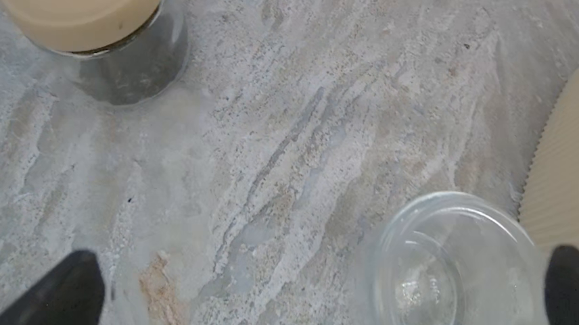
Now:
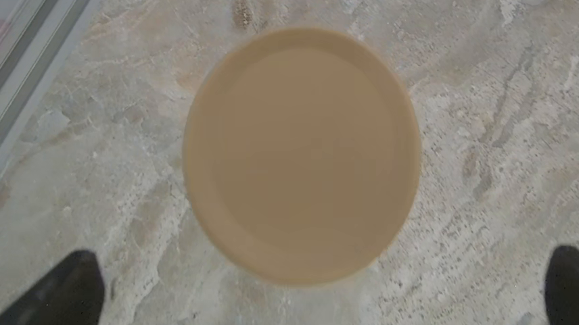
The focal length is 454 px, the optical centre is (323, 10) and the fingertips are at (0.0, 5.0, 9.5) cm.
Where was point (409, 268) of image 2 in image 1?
[232, 87]
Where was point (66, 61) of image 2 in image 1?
out of view
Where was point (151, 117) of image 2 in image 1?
[11, 51]
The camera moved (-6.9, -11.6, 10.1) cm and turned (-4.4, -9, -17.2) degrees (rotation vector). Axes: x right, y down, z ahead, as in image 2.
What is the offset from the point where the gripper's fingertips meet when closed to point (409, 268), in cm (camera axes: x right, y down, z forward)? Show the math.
Match in image 1: (232, 87)
Lens distortion: small
Without the rotation = (232, 87) rotated by (4.4, 9, 17.2) degrees = (291, 32)
Parallax in y = 32 - 268 = -236 px
Pixels from centre = 32 - 10 = 22 px
Depth = (focal length * move down - pixels from centre * move ahead) / parallax = (454 * (-11.6) - 22 * 10.1) / (-236) = (-5266.4 - 222.2) / (-236) = -5488.6 / (-236) = 23.3 cm
Right of the camera ≈ 4.4 cm
Down from the camera ≈ 12.4 cm
From the fingertips = (right, down, depth) - fingertips = (4.4, 12.4, 23.3) - (0.0, 5.0, 9.5) = (4.4, 7.4, 13.8) cm
Is that point where the fingertips would close? no
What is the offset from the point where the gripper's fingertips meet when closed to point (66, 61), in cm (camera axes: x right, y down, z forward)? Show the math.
Match in image 1: out of view, so can't triangulate
Depth by eye ≈ 27.0 cm
Right of the camera ≈ -15.3 cm
Down from the camera ≈ 2.8 cm
From the fingertips = (right, down, depth) - fingertips = (-15.3, 2.8, 27.0) - (0.0, 5.0, 9.5) = (-15.3, -2.2, 17.5) cm
Is that point where the fingertips would close? no
